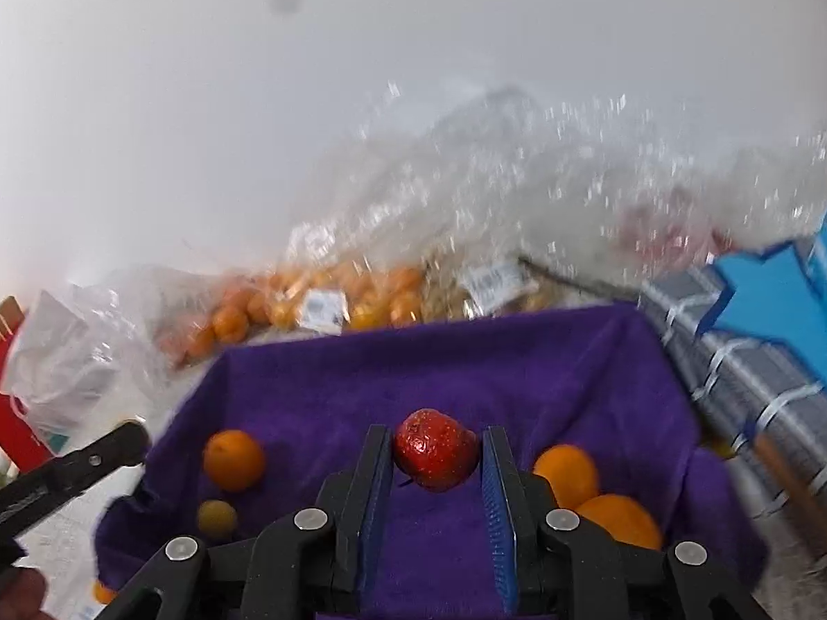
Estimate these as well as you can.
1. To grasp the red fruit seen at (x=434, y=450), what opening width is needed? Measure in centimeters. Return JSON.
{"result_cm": 2.4}
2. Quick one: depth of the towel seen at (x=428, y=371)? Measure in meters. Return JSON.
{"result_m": 0.300}
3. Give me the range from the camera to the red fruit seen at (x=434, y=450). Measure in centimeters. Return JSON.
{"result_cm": 10.8}
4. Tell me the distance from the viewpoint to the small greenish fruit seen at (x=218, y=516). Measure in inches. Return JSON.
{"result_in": 8.3}
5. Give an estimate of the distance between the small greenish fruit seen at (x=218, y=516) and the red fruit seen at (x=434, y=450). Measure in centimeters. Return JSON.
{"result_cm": 18.0}
